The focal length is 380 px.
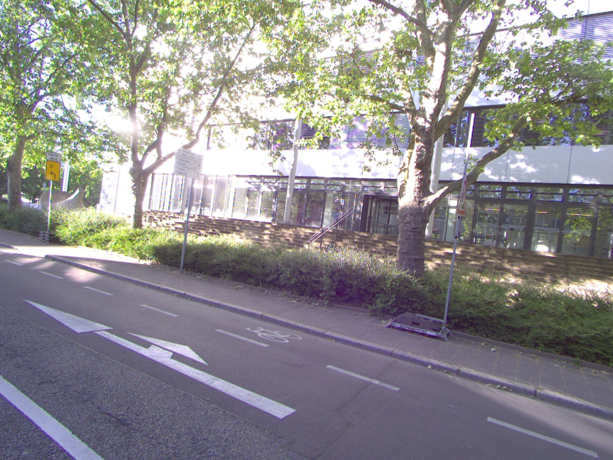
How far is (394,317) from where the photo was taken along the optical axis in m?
8.05

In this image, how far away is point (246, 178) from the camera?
28.4 m

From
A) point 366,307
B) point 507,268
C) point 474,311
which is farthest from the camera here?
point 507,268

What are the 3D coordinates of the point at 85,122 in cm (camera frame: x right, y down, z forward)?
(-1260, -589, 2127)

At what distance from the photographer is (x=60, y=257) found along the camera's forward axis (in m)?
11.7

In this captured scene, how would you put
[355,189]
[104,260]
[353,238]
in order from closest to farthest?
[104,260]
[353,238]
[355,189]

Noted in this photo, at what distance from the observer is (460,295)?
8037 millimetres

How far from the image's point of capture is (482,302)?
772cm

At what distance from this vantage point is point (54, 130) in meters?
20.3

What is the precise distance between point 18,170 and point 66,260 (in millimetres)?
11144

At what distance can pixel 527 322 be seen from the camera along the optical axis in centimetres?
732

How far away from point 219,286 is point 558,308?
7.56 metres

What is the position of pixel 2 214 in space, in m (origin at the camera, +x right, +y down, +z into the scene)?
(-14.98, -0.72, 18.15)

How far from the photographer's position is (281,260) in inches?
384

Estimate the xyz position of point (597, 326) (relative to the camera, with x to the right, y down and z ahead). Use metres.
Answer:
(5.22, 1.66, 6.92)

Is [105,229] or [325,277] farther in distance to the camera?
[105,229]

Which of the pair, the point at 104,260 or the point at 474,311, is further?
the point at 104,260

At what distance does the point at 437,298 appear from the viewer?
325 inches

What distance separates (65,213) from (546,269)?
18.4m

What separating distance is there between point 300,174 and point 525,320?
18.7m

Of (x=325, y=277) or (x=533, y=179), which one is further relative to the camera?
(x=533, y=179)

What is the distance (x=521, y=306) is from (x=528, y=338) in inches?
46.4

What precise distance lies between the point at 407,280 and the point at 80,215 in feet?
45.3
